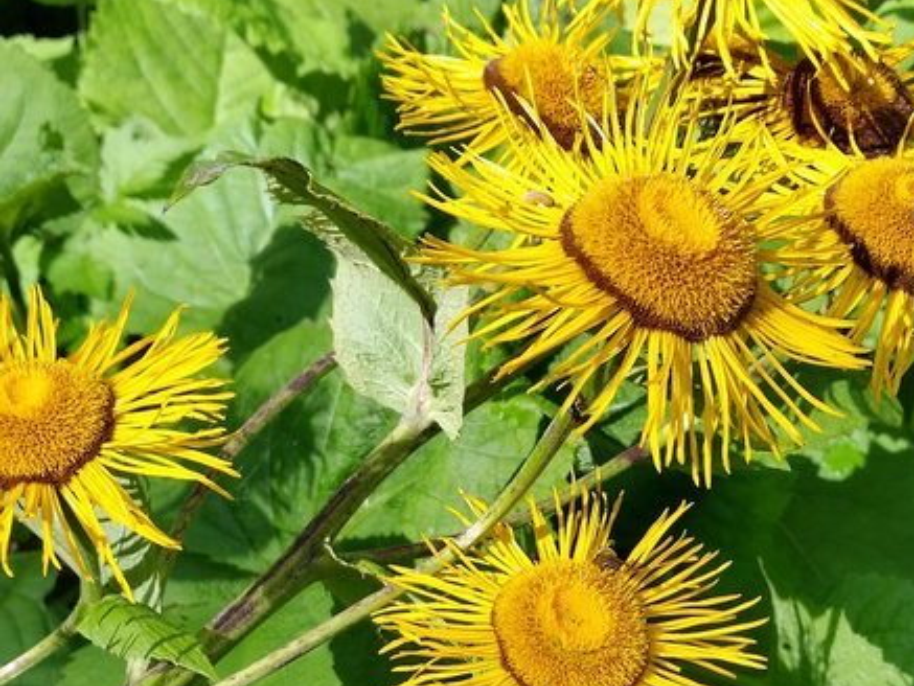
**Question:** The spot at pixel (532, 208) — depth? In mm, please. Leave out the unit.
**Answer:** 378

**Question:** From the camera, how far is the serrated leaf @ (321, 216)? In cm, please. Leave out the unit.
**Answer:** 39.5

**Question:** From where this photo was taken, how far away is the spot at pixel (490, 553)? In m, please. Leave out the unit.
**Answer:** 0.411

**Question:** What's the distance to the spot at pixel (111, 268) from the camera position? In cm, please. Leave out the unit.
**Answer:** 58.4

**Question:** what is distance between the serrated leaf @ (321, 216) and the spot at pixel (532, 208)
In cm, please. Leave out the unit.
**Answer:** 3.7

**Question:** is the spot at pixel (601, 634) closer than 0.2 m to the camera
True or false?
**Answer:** False.

